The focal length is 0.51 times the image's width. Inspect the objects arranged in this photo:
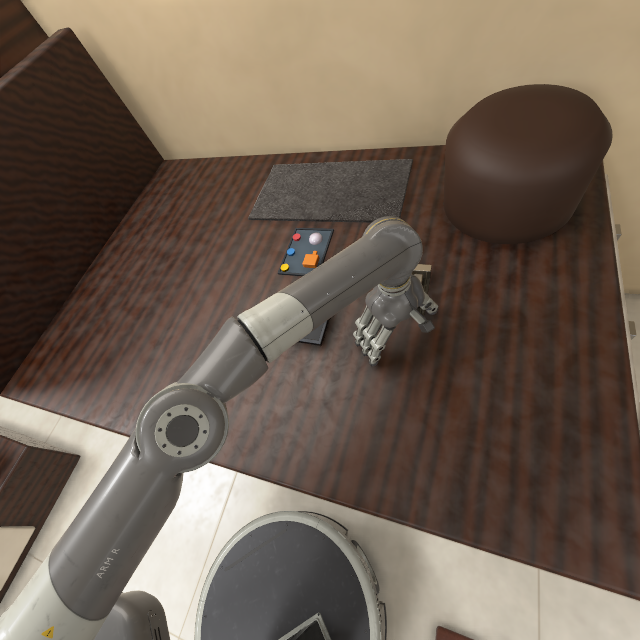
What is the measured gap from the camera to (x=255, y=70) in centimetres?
111.1

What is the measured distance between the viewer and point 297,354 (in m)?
0.843

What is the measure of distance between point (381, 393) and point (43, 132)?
1272 millimetres

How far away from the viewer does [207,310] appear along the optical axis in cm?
98.8

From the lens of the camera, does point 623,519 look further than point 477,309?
No

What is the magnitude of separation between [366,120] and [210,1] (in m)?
0.558

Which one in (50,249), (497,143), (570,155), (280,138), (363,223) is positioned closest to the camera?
(570,155)

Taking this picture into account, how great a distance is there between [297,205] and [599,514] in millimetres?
1027

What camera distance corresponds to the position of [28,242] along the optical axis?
104.8 cm

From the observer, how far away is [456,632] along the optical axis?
111.2 cm

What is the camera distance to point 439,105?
1.053 meters

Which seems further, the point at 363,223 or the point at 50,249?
the point at 50,249

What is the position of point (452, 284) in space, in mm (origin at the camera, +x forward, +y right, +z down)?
(833, 324, -87)

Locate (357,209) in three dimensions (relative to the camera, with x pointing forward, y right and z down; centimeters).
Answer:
(102.7, 11.3, -33.4)

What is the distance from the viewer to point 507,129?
73.5cm

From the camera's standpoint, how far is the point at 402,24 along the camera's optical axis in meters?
0.903

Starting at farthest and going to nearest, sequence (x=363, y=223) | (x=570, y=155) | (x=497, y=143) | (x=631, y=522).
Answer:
(x=363, y=223)
(x=497, y=143)
(x=570, y=155)
(x=631, y=522)

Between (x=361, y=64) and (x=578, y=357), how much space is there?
0.981 meters

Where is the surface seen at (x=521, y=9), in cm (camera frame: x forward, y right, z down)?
(81.7, 48.4, -74.5)

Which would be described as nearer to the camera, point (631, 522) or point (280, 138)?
point (631, 522)

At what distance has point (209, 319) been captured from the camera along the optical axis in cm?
96.9

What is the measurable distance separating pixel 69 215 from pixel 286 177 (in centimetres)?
74.5

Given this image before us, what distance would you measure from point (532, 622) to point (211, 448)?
4.399ft
